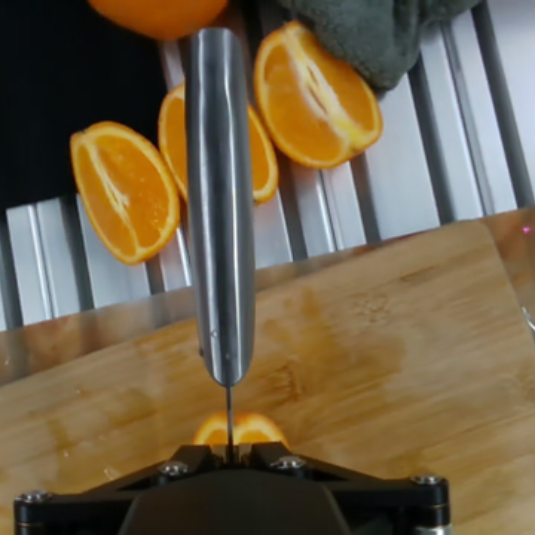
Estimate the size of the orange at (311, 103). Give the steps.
Actual size ~ 7.4 cm
Opposite edges: (259, 51), (360, 152)
Size in pixels = sqrt((360 - 259)**2 + (152 - 51)**2) = 143 px
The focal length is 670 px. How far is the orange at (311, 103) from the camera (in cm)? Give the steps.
Depth = focal length * actual size / size in pixels = 670 * 7.4 / 143 = 34.7 cm
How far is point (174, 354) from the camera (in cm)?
34.6
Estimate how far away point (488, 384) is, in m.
0.332
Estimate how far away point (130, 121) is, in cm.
37.4
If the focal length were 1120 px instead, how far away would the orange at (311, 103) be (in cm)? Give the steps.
Depth = focal length * actual size / size in pixels = 1120 * 7.4 / 143 = 58.0 cm
